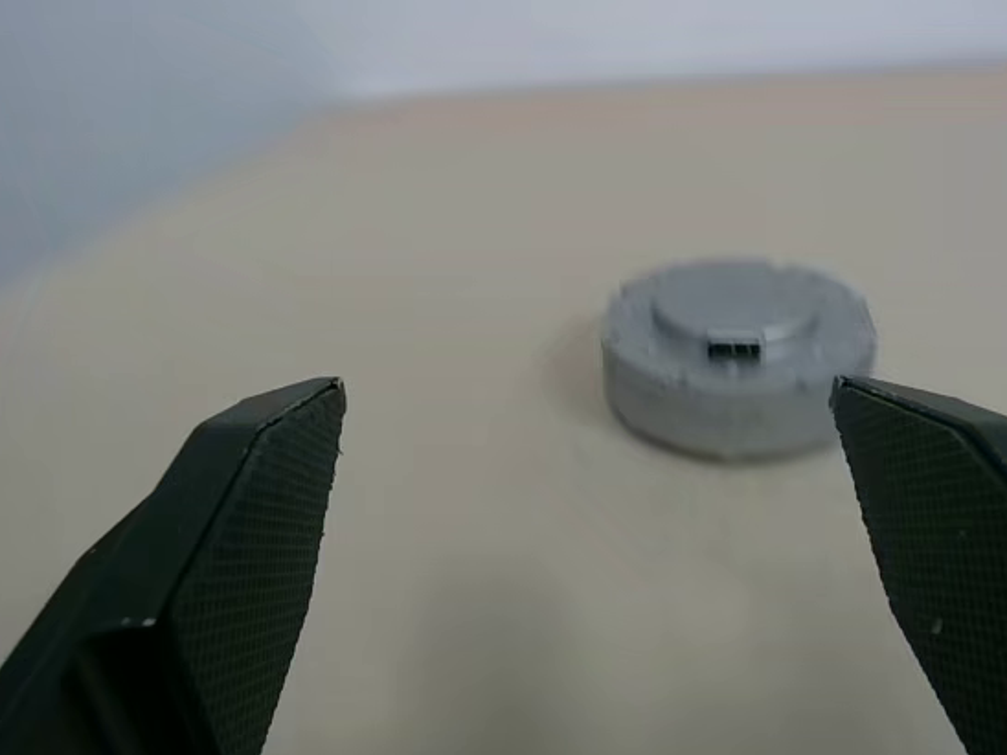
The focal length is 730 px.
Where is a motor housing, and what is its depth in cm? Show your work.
Position in the image: (737, 397)
Opposite edges: (603, 359), (873, 359)
Size in pixels = 873 - 603 = 270 px
Actual size ≈ 7.4 cm
Depth = focal length × actual size / size in pixels = 730 × 7.4 / 270 = 20.0 cm
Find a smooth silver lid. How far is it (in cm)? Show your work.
Position in the image: (737, 304)
Opposite edges: (603, 360), (873, 360)
Size in pixels = 873 - 603 = 270 px
Actual size ≈ 7.4 cm
Depth = focal length × actual size / size in pixels = 730 × 7.4 / 270 = 20.0 cm
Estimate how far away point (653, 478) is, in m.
0.197
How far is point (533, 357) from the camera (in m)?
0.256
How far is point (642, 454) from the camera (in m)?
0.206
